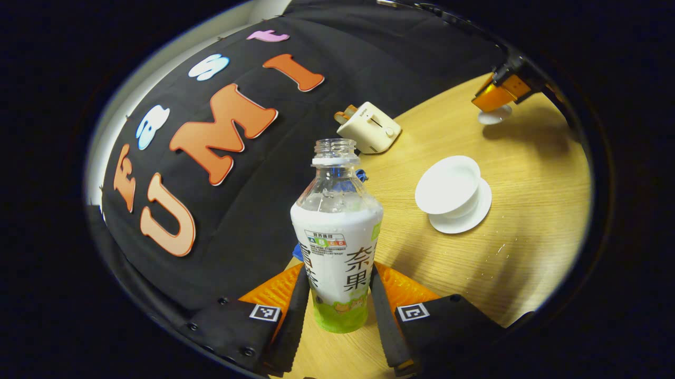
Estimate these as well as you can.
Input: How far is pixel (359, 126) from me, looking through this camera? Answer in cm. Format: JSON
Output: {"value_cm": 45.4}
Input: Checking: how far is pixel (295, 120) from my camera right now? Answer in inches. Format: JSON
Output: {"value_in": 22.4}
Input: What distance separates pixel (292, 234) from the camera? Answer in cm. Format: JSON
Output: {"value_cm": 57.4}
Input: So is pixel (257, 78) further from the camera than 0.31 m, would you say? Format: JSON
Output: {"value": true}
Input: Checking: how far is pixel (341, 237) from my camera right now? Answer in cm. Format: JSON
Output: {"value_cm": 8.5}
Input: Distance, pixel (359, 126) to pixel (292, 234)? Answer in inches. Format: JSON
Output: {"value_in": 18.4}
